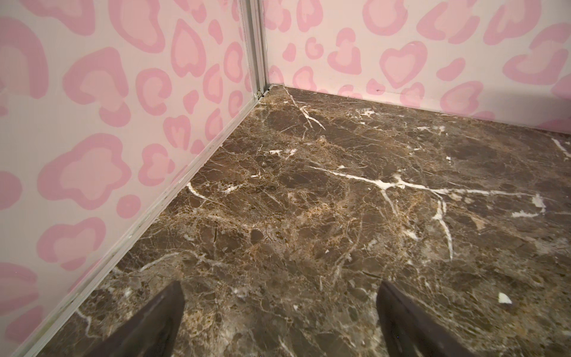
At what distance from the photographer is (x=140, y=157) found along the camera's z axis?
0.960 ft

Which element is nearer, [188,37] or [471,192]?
[471,192]

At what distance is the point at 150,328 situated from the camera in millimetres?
72

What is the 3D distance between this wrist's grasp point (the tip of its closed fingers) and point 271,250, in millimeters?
131

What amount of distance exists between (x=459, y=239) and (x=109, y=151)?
0.424 meters

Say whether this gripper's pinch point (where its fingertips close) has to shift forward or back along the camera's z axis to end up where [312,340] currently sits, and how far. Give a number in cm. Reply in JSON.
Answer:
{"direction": "forward", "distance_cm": 7.7}

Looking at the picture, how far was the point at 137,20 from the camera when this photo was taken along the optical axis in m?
0.245

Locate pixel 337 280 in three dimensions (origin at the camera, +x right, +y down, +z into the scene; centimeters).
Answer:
(5.9, 9.5, 19.9)

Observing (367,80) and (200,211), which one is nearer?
(200,211)

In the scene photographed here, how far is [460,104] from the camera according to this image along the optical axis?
14.54 inches

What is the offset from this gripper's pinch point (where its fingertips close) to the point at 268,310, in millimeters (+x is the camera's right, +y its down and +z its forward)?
(-8, 65, 93)

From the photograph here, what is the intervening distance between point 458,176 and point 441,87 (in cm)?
19.0

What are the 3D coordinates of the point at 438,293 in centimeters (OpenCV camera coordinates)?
(15.0, 10.0, 18.6)

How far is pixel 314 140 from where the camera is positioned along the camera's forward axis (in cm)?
33.2

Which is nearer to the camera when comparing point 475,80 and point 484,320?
point 484,320

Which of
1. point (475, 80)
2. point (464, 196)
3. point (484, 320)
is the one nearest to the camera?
point (484, 320)

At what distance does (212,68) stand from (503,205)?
0.468 metres

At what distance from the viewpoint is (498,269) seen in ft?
0.642

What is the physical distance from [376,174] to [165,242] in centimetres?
28.5

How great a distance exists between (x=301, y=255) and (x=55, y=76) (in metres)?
0.299

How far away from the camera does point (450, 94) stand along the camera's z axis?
14.41 inches

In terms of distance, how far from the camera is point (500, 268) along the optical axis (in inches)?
7.70

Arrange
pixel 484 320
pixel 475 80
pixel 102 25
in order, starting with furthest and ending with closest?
pixel 475 80
pixel 102 25
pixel 484 320

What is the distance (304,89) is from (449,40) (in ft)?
0.867

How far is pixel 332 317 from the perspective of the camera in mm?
180

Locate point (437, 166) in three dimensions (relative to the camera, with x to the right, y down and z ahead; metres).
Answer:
(0.224, -0.015, 0.281)

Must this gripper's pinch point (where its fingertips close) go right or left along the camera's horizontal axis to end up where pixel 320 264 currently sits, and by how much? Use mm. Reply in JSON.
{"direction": "right", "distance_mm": 45}
